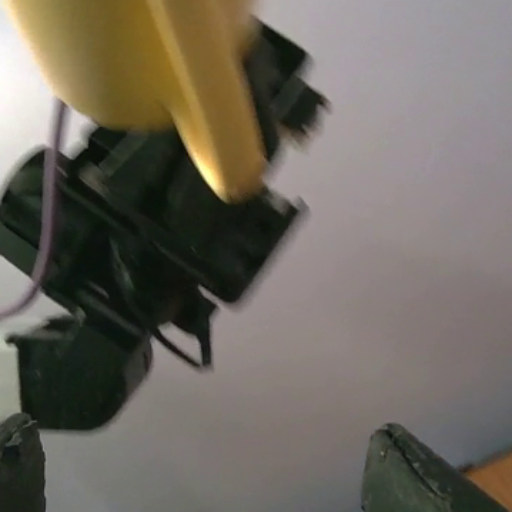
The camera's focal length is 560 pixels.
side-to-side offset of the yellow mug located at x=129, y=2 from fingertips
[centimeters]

Left 1.8 cm

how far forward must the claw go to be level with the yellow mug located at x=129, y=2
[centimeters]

6.2 cm

